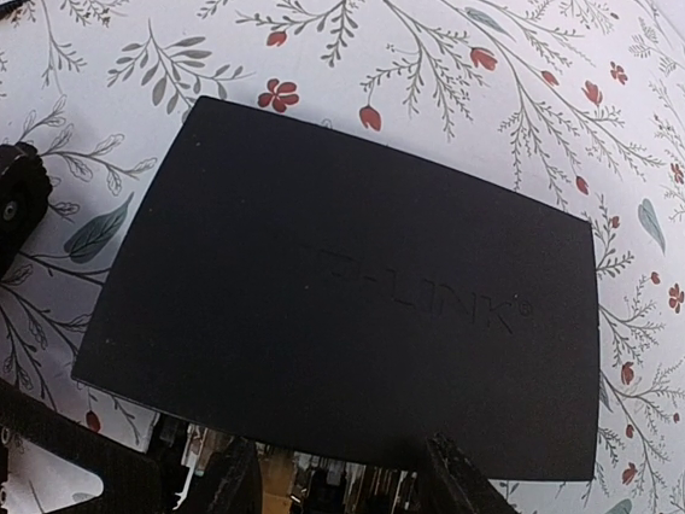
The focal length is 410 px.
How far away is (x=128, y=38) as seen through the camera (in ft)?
0.501

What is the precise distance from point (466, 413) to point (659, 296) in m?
0.158

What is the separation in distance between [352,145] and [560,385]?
0.339 feet

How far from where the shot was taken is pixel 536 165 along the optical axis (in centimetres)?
17.5

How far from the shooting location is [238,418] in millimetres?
94

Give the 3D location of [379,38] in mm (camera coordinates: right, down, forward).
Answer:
(18, -102, 173)

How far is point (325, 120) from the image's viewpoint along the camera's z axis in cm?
16.1

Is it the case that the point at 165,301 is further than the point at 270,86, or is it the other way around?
the point at 270,86

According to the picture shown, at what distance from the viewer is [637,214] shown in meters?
0.183

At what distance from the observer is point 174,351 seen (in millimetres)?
95

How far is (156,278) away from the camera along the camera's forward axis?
10.1 centimetres

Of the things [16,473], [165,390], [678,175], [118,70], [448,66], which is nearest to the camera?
[165,390]

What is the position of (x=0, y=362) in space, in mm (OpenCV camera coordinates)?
(-136, 44, 121)

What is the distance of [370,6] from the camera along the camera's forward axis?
176 millimetres

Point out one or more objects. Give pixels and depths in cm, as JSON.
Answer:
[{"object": "yellowish plug", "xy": [274, 492], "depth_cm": 10.2}]

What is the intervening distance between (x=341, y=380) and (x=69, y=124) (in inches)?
5.92

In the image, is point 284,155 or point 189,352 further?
point 284,155

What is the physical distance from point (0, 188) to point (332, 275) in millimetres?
114
